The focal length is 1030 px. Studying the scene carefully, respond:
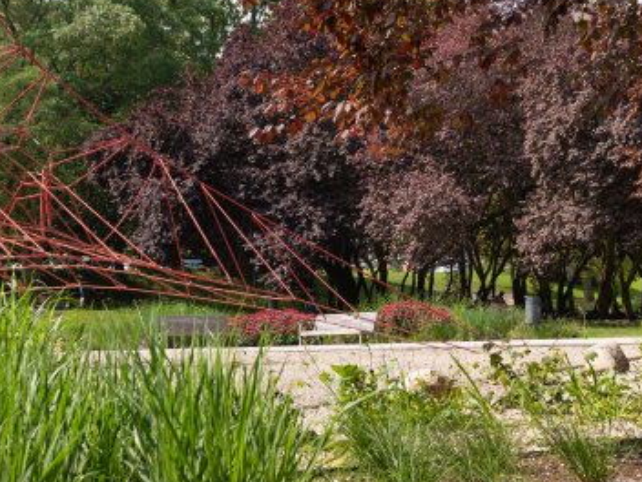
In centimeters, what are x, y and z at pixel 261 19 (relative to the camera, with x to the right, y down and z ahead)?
(-165, -624, 2891)

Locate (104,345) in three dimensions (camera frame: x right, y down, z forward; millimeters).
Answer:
(-757, 363, 3813)

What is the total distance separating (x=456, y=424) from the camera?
17.8 ft

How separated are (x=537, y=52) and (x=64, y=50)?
38.0 ft

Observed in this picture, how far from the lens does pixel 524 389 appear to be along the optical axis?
20.9ft

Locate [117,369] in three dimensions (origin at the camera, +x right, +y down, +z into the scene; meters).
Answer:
(-0.64, 0.40, 3.45)

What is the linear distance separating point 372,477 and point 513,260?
19.5 meters

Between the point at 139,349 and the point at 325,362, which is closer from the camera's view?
the point at 139,349

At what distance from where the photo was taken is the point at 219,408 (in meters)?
3.11

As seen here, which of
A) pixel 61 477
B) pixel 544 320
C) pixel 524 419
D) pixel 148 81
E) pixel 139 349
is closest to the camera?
pixel 61 477

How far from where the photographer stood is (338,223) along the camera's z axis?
21.6m

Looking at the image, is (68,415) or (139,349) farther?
(139,349)

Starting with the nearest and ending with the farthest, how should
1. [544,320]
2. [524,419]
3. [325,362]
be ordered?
[524,419] → [325,362] → [544,320]

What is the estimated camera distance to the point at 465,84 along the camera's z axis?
62.9 ft

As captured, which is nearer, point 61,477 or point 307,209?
point 61,477

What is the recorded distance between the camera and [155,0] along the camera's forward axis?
2577 cm

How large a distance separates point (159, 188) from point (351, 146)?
3.99m

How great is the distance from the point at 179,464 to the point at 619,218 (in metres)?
15.6

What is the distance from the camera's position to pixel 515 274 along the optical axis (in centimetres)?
2292

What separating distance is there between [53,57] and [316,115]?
65.2ft

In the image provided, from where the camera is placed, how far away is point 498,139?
770 inches

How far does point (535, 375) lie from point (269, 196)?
1512 cm

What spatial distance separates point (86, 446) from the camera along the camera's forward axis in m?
2.99
